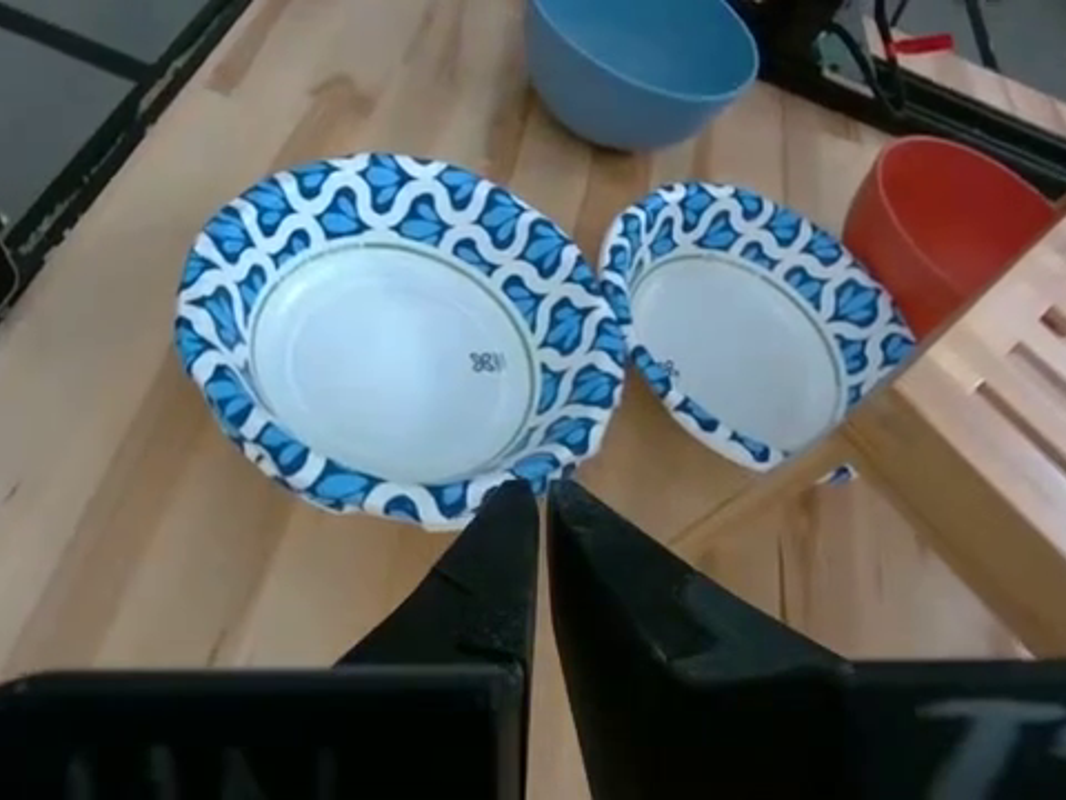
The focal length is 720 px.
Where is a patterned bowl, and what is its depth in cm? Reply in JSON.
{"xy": [403, 345], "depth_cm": 33.5}
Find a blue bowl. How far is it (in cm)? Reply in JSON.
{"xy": [614, 90], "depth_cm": 40.1}
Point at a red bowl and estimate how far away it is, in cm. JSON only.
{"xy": [949, 214], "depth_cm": 47.3}
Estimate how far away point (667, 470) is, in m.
0.348
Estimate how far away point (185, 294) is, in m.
0.269
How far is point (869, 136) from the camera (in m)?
0.576
